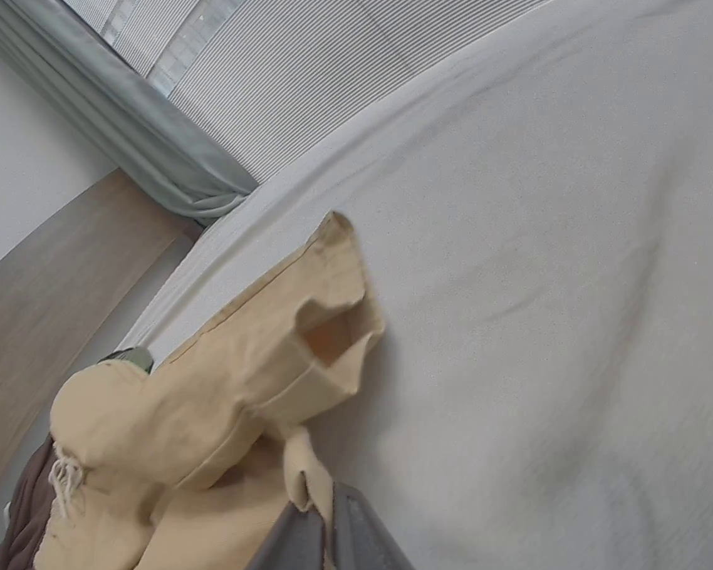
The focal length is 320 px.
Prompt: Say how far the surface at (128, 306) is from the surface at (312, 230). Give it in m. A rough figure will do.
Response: 0.96 m

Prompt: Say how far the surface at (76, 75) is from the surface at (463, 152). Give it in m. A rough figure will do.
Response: 1.46 m

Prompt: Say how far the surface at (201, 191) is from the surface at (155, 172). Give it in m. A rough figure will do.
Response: 0.20 m

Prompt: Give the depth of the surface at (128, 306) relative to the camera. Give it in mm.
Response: 950 mm

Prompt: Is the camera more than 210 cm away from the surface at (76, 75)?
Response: No

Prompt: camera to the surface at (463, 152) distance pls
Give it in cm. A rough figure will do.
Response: 24 cm

